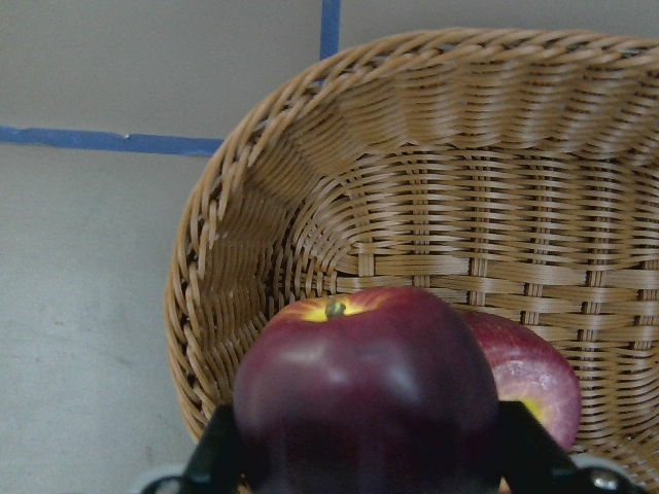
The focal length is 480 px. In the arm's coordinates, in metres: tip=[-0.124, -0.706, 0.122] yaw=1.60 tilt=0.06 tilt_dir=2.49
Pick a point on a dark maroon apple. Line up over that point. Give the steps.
Dark maroon apple: pixel (366, 402)
Where the gripper would land: (367, 422)
Offset right in the image ≈ -0.004 m
Offset up in the image ≈ 0.018 m
Image right, in the arm's axes = (cos(yaw), sin(yaw)) = (cos(1.60), sin(1.60)) = (-0.029, 1.000)
Image up, in the arm's axes = (-sin(yaw), cos(yaw)) = (-1.000, -0.029)
Move = offset right * image right + offset up * image up = -0.004 * (-0.029, 1.000) + 0.018 * (-1.000, -0.029) = (-0.018, -0.005) m
New position = tip + move = (-0.124, -0.706) + (-0.018, -0.005) = (-0.142, -0.711) m
Length of the move = sqrt((-0.018)^2 + (-0.005)^2) = 0.019 m
Already lined up (within 0.02 m)? 0.019 < 0.02, so yes
